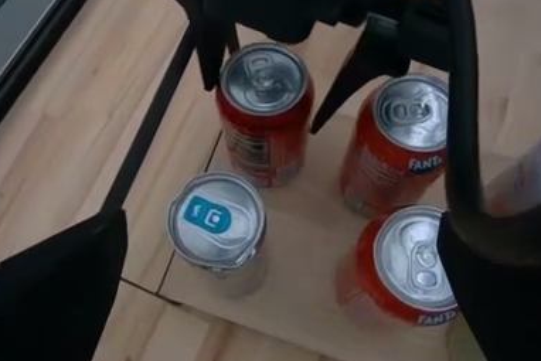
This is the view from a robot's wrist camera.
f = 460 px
In the camera image, which way should you move to go from the red can near (265,91) toward the orange can near (391,278), left or right?
Answer:
Right.
Using pixel coordinates with the origin at the top-left corner, does the red can near (265,91) have a smaller x value than the orange can near (391,278)?
Answer:
Yes.
Counting pixel rows from the top of the image, which of the orange can near (391,278) or the red can near (265,91) has the higher row index?
Answer:
The orange can.
